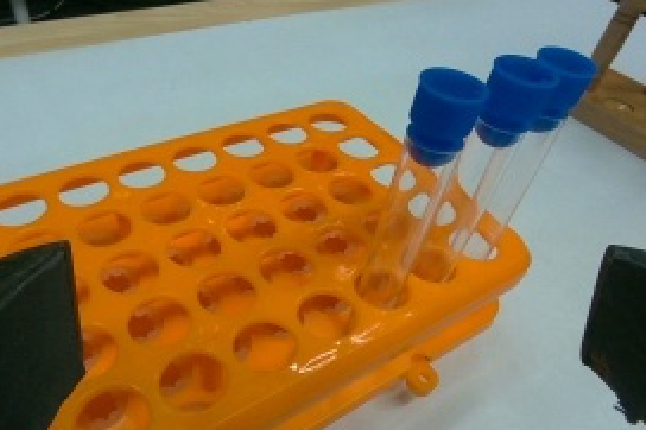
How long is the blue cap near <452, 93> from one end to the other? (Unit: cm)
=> About 2.3cm.
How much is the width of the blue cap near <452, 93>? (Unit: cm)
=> It measures about 1.4cm.
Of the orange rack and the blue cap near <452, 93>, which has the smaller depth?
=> That's the blue cap.
